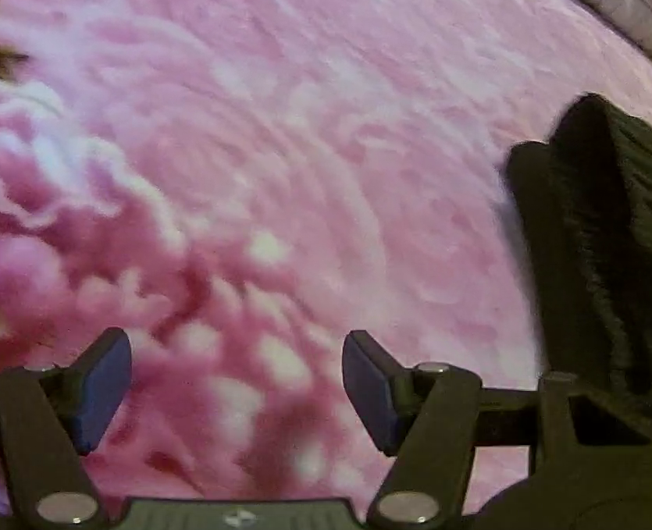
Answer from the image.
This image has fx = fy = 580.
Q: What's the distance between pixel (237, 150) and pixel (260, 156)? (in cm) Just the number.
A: 1.0
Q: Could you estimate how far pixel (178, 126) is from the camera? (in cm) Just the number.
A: 21.6
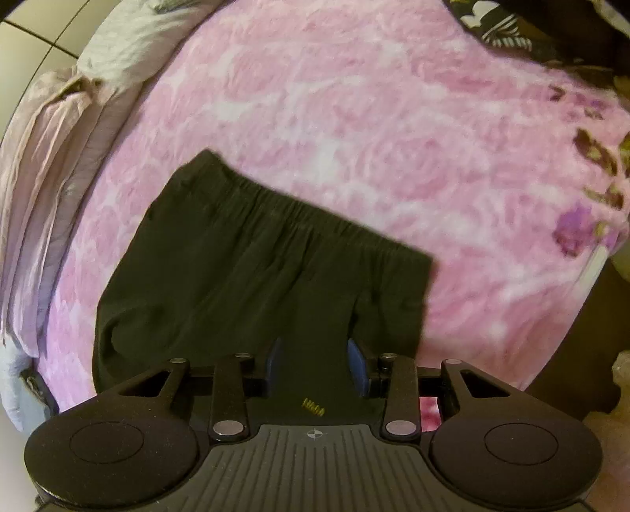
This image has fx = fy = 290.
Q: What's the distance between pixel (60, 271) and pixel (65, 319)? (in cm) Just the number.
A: 12.5
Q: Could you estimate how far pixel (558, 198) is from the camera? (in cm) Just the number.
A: 21.2
